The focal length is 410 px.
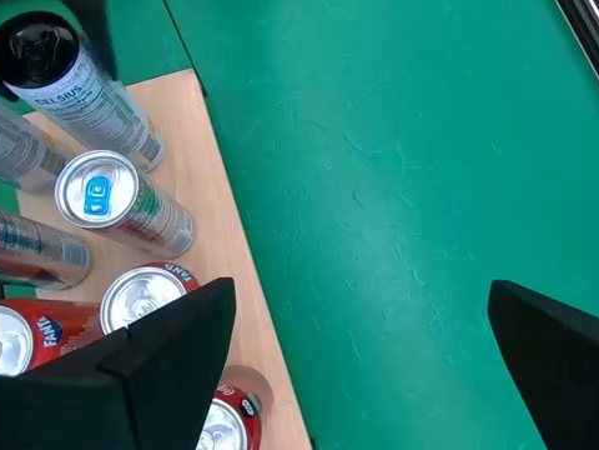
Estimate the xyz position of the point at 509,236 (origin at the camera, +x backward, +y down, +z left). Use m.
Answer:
(-0.425, 0.013, -0.228)

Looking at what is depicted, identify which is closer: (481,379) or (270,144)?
(481,379)

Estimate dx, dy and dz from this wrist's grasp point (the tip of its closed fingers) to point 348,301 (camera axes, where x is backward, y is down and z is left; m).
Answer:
(-0.306, 0.060, -0.034)

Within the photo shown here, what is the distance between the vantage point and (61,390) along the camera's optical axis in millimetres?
49

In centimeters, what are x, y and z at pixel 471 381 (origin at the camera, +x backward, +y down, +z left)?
(-39.0, 15.5, -17.0)

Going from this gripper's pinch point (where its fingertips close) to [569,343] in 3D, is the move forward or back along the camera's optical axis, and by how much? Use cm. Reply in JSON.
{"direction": "back", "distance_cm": 3.5}

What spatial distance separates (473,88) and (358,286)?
0.277 meters

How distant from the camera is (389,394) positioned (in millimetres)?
390

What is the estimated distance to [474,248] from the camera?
42.4 cm

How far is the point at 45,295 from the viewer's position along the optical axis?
378mm

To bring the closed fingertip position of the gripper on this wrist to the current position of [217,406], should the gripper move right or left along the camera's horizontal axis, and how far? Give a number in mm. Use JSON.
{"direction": "left", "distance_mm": 65}

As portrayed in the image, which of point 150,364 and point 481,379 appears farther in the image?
point 481,379

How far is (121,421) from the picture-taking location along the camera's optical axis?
0.059m

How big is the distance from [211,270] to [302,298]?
9.7cm

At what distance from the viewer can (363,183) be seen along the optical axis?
0.447 meters

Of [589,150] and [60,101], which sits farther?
[589,150]

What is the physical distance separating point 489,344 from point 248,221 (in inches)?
11.00

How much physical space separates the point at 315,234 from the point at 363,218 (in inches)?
2.19

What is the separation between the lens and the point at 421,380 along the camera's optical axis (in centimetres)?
39.2

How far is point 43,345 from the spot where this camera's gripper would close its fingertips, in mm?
237

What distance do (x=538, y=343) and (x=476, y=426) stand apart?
0.363 meters

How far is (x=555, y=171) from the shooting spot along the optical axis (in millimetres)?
442

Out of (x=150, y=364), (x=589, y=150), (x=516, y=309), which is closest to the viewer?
(x=150, y=364)

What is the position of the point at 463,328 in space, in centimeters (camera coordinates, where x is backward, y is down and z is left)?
(-40.3, 10.5, -16.8)

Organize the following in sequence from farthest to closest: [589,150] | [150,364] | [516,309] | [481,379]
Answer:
[589,150]
[481,379]
[516,309]
[150,364]

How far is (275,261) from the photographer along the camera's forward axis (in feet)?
1.406

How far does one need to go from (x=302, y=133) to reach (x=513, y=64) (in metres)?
0.275
